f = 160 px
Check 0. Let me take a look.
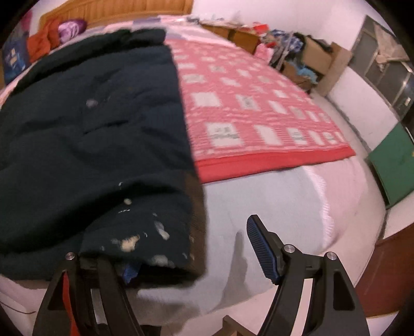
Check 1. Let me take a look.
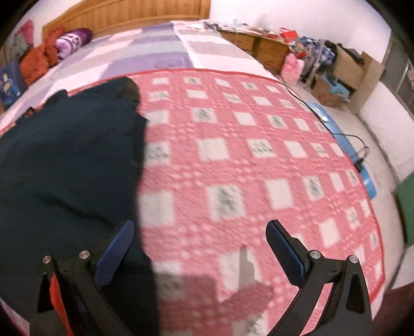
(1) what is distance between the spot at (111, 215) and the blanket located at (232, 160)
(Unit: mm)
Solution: Approximately 176 millimetres
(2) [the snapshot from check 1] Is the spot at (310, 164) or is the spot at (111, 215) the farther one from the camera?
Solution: The spot at (310, 164)
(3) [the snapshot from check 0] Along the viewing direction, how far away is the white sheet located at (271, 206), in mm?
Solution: Approximately 156 millimetres
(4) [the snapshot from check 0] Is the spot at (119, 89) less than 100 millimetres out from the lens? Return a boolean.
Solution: False
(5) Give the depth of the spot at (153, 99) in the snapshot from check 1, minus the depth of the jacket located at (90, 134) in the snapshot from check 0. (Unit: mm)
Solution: 170 millimetres
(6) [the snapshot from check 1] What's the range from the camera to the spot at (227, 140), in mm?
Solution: Approximately 253 millimetres
